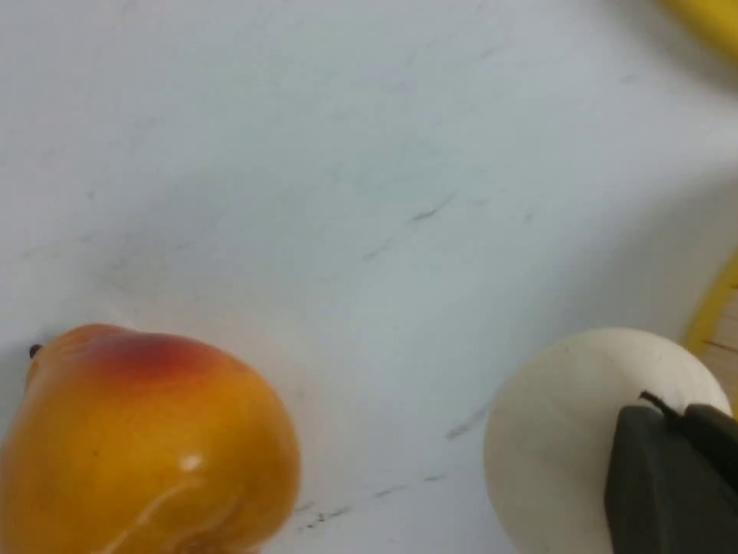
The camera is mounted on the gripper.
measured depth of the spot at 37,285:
245 millimeters
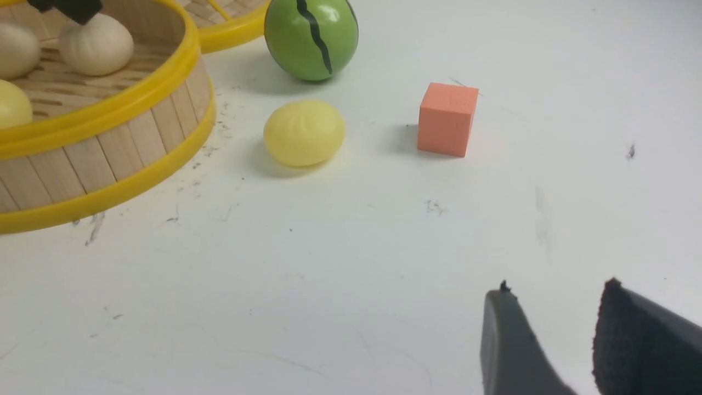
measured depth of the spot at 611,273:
264 millimeters
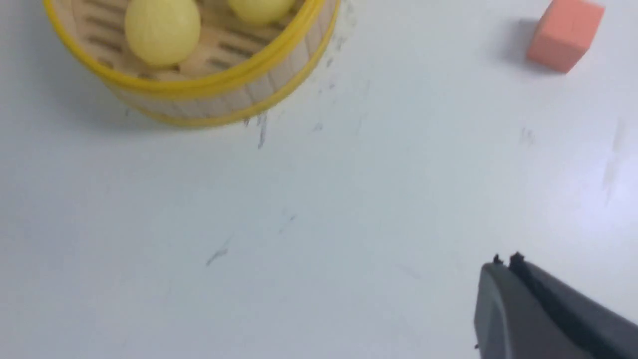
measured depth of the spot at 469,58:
358 millimeters
